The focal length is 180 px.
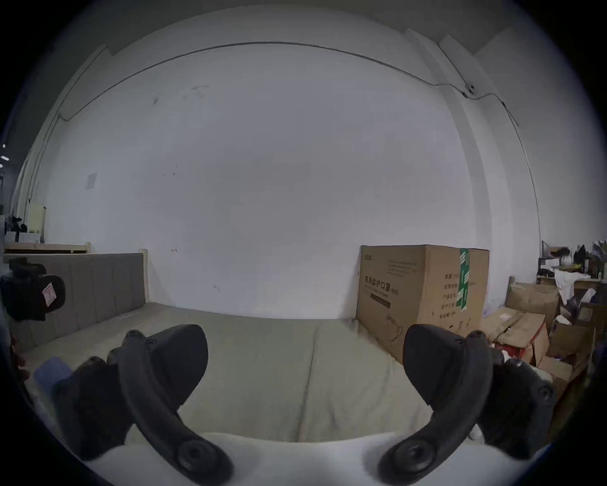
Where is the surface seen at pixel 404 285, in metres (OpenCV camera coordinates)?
(0.421, 0.176, 0.662)

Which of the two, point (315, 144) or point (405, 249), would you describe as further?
point (315, 144)

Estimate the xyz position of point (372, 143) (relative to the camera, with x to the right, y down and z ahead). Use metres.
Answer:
(0.528, -0.760, 1.166)

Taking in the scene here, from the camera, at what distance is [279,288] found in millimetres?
1085

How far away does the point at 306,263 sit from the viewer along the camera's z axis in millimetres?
1110

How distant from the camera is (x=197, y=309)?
1.02m

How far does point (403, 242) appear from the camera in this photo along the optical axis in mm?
1174

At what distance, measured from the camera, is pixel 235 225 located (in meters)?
1.07

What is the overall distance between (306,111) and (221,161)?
0.73m

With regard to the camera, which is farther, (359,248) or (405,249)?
(359,248)

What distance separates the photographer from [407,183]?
3.892ft

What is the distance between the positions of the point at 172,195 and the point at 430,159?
6.849ft

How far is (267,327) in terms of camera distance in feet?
2.98

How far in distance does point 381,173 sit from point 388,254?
0.68 m

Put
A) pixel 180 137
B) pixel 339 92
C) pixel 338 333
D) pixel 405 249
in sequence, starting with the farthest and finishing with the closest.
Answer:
pixel 339 92 → pixel 180 137 → pixel 338 333 → pixel 405 249

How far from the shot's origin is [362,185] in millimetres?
1155

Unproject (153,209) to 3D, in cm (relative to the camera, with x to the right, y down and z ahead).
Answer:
(-108.6, -24.6, 99.4)

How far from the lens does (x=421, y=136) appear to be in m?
1.21

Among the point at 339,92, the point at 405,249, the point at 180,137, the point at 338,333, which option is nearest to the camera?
the point at 405,249

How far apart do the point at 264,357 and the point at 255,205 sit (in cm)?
84.9

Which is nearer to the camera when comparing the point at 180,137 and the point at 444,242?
the point at 180,137

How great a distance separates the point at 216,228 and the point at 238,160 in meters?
0.47

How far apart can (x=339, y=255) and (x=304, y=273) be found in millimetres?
253
